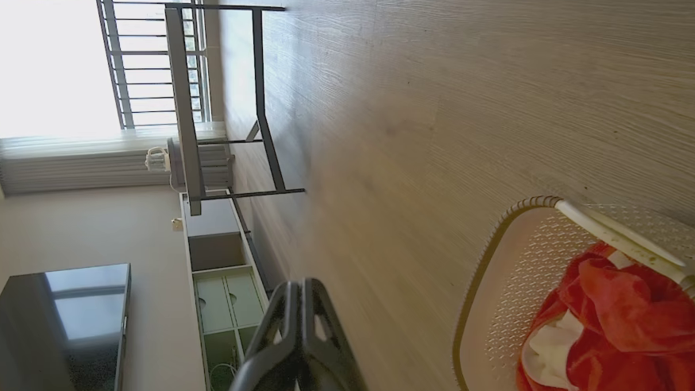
Q1. Give me the range from the camera to the spot at column 554, row 82. [centimetres] Roughly is fine. Digits only.
A1. 55

Q2. Taking 470cm as the threshold, is the spot at column 144, row 71 beyond it from the camera?
A2. Nope

Q3. The spot at column 664, row 29 closer than the spot at column 505, row 385?
A3. Yep

Q4. Compared with the spot at column 497, row 14, is the spot at column 656, row 64 farther from the camera?
A4. Nope

Q5. distance the spot at column 144, row 71 and the spot at column 497, row 14
[centimetres] Roughly is fine. Digits only.
A5. 338

Q6. does the camera sit more than 60cm from the spot at column 596, row 266
A6. Nope

